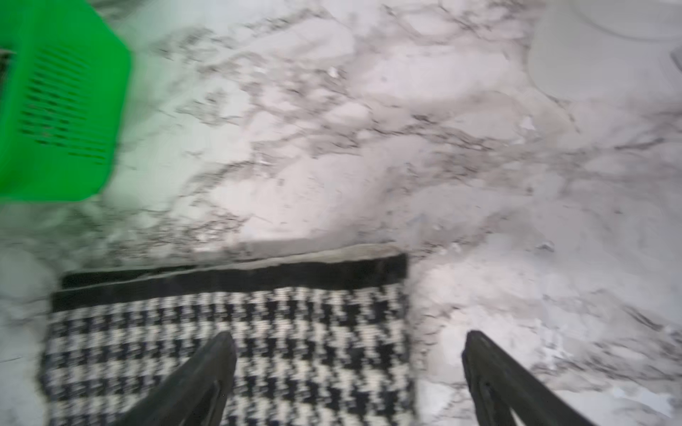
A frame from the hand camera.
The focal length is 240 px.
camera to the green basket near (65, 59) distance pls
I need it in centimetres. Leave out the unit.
22.6
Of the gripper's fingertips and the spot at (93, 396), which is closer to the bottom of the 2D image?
the spot at (93, 396)
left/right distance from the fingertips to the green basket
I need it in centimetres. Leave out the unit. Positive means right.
-26.6
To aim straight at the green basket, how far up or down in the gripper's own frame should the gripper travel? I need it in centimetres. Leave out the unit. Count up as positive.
+10.7
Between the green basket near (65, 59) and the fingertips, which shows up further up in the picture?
the green basket near (65, 59)
